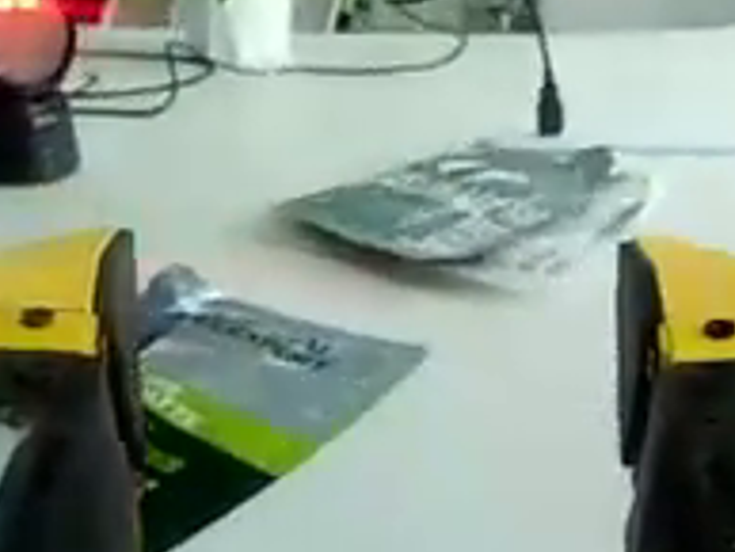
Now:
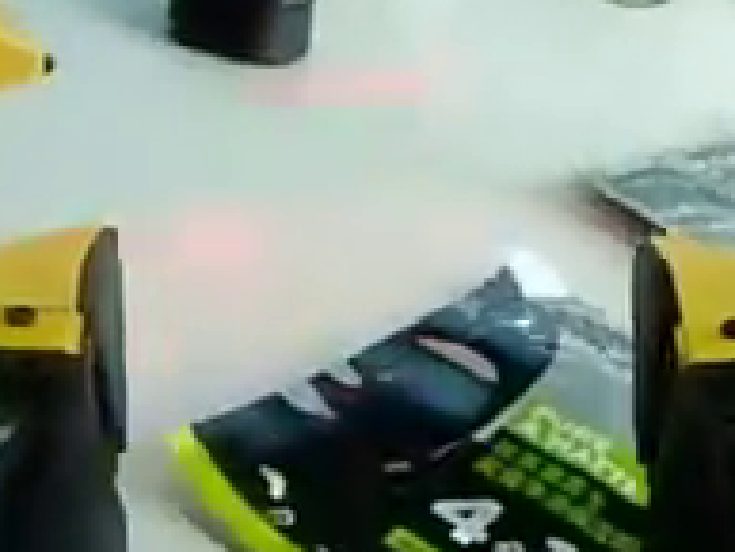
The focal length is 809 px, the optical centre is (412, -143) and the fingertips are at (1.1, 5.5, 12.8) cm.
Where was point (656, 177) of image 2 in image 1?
[350, 192]
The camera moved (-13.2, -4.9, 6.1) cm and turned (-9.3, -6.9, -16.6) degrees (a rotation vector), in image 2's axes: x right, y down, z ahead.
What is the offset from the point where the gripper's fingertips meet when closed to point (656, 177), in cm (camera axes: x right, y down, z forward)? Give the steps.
Same point in image 1: (350, 192)
Lens distortion: too large to triangulate
Depth: about 33.6 cm
Right of the camera: about 11.1 cm
Down from the camera: about 14.6 cm
Offset = (right, down, depth) - fingertips = (11.1, 14.6, 33.6) - (1.1, 5.5, 12.8) = (10.0, 9.1, 20.8) cm
Between the fingers? no
